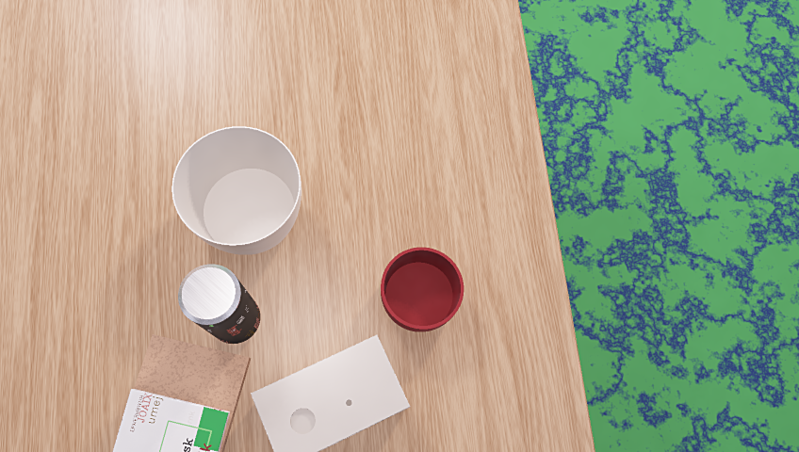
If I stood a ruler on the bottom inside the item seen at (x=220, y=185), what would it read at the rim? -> Roughly 8.0 centimeters
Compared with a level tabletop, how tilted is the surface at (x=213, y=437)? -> Roughly 8 degrees
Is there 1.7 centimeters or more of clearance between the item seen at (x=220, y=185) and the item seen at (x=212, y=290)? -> Yes
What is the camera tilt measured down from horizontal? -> Roughly 73 degrees
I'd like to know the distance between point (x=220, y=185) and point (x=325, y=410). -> Roughly 27.4 centimeters
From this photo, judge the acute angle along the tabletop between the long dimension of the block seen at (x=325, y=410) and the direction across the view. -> Roughly 25 degrees
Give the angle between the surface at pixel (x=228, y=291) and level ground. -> Roughly 0 degrees
